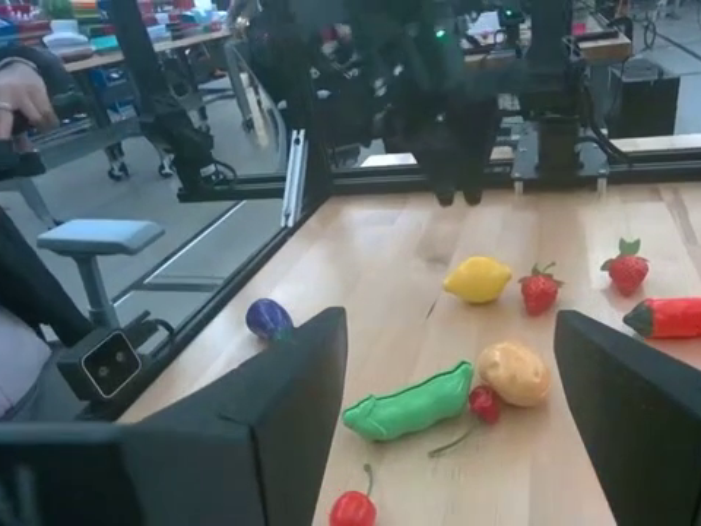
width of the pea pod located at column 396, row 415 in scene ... 0.029 m
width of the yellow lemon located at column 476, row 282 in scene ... 0.047 m
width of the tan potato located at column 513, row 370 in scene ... 0.052 m
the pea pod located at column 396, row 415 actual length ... 0.085 m
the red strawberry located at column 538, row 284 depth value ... 0.416 m
